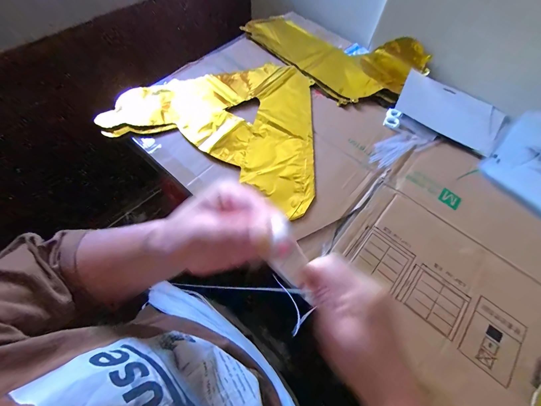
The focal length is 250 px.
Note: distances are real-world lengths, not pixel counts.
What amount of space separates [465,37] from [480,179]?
35.7 centimetres

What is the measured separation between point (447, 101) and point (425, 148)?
0.502 feet

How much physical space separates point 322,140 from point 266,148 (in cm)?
11.3

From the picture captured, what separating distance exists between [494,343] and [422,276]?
11.5cm

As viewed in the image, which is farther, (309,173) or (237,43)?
(237,43)

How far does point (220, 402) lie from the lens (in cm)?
30.3

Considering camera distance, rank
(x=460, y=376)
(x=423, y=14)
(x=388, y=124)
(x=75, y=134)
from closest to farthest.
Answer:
1. (x=460, y=376)
2. (x=75, y=134)
3. (x=388, y=124)
4. (x=423, y=14)

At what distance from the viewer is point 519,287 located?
1.225 feet

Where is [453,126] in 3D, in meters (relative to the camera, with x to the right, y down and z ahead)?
(0.376, -0.156, 0.511)

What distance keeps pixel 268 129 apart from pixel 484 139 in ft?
1.429

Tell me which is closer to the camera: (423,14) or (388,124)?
(388,124)

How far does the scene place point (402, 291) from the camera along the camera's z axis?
357 millimetres

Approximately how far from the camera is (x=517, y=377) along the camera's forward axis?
1.037 feet

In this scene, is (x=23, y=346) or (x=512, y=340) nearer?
(x=23, y=346)

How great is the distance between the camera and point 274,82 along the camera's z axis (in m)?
0.535

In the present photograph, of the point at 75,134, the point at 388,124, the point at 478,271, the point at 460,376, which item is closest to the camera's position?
the point at 460,376

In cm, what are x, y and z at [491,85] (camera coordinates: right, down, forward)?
(51.4, -27.3, 57.9)

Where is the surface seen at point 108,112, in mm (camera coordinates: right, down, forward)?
(-303, -169, 464)

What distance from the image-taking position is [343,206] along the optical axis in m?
0.416

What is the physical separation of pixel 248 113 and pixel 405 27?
1.492 feet

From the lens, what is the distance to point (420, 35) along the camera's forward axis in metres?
0.599

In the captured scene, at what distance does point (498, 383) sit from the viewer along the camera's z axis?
1.028 feet

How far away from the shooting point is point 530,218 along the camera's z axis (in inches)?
16.78
